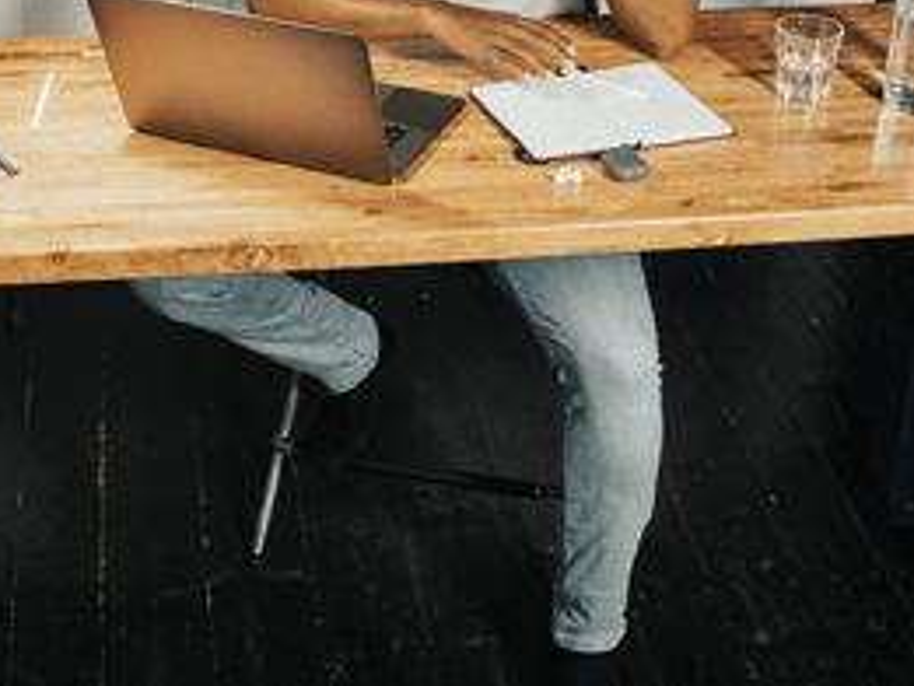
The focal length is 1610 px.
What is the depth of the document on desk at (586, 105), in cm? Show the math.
Edges: (471, 92), (732, 131)
Physical size ≈ 30.9 cm
Apparent size = sqrt((732 - 471)^2 + (131 - 92)^2) = 264 px
Distance = focal length * physical size / apparent size = 1610 * 30.9 / 264 = 188.4 cm
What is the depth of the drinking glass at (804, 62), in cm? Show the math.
Edges: (809, 11), (809, 103)
Physical size ≈ 11.0 cm
Apparent size = 103 - 11 = 92 px
Distance = focal length * physical size / apparent size = 1610 * 11.0 / 92 = 192.5 cm
